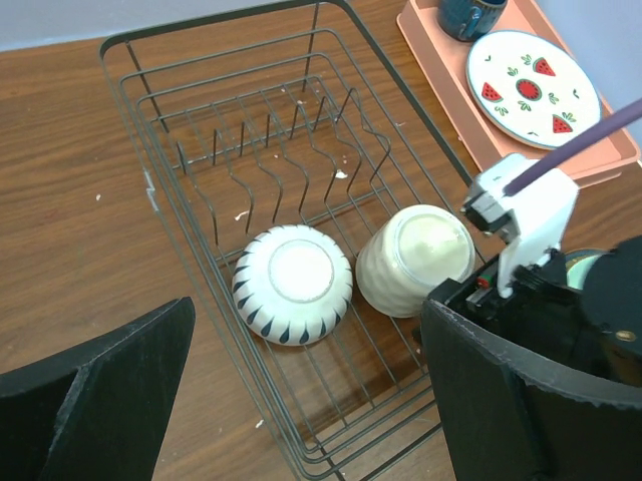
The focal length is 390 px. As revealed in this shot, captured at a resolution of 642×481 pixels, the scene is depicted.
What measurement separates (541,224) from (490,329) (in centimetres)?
7.3

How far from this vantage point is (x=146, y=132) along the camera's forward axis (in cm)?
42.9

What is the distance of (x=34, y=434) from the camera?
0.068 meters

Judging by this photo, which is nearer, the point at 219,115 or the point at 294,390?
the point at 294,390

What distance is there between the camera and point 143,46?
468 mm

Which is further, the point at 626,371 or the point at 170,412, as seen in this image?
the point at 626,371

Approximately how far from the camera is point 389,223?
0.329 metres

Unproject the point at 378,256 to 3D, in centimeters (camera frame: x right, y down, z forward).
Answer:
(4.3, 1.0, 32.7)

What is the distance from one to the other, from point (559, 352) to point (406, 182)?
11.29 inches

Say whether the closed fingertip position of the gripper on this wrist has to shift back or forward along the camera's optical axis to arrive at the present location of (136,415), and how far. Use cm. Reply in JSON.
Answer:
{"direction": "back", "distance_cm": 4.4}

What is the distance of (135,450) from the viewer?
104 mm

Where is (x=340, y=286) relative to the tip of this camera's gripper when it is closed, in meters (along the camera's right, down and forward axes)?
(0.019, 0.012, 0.191)

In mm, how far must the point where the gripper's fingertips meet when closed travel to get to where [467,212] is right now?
131

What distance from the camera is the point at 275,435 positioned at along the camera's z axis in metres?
0.348

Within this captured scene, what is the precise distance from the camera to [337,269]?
0.341m

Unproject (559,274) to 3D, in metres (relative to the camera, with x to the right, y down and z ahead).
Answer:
(0.151, 0.020, 0.252)

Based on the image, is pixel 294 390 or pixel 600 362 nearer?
pixel 600 362

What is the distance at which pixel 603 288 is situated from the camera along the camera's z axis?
0.167 m

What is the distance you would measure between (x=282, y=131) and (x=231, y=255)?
0.547ft

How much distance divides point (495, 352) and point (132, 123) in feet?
1.482

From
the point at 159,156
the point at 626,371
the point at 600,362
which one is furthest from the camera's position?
the point at 159,156

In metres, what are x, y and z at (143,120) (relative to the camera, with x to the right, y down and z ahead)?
(-0.205, -0.137, 0.433)

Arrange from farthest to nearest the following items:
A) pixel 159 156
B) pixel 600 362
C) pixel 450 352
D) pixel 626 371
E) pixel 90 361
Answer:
pixel 159 156
pixel 600 362
pixel 626 371
pixel 450 352
pixel 90 361

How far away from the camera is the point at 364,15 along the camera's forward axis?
568 mm

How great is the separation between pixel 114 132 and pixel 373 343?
0.356 m

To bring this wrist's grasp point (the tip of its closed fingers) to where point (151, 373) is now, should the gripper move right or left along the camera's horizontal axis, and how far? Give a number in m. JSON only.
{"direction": "left", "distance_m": 0.043}

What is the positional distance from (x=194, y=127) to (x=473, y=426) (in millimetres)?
433
